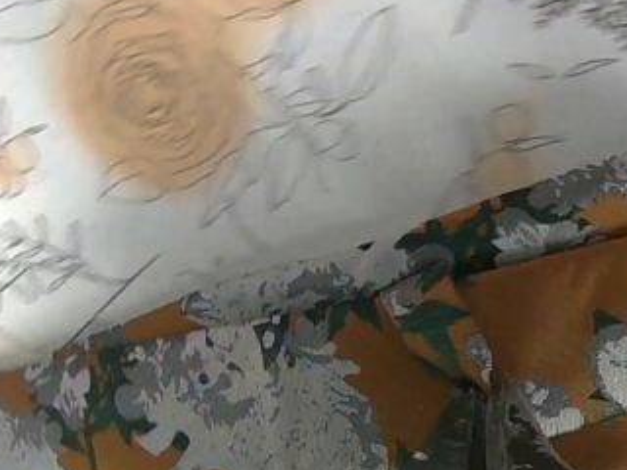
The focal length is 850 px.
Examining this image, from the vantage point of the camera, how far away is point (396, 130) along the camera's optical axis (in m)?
0.181

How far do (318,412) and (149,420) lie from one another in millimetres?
42

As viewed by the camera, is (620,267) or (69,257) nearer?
(620,267)

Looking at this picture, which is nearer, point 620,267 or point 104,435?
point 620,267

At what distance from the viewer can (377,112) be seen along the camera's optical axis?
18.1 cm

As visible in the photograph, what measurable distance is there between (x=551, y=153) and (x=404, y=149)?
0.031m

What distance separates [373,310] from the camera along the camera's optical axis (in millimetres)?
185

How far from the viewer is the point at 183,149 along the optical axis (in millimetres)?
198

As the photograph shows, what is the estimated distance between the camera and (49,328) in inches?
8.65

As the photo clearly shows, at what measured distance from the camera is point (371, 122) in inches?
7.17

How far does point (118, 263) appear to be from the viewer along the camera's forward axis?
21.0 cm

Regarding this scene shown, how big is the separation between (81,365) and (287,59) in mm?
90

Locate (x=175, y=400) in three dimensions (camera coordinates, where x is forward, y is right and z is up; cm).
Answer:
(20.5, -3.1, -3.9)

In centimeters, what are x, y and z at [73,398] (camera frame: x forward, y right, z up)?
(21.6, -5.6, -4.0)

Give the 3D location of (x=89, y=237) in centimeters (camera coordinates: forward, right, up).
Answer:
(21.1, -5.0, -0.1)

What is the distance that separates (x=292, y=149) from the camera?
18.9 centimetres

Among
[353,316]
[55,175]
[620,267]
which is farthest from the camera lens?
[55,175]

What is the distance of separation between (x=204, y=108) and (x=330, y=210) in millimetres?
35

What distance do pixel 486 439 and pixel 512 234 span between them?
69 millimetres

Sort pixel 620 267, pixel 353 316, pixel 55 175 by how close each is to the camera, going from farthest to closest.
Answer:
1. pixel 55 175
2. pixel 353 316
3. pixel 620 267

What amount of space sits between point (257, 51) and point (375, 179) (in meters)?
0.036

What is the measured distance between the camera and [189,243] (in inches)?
7.98

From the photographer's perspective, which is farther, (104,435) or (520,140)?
(104,435)
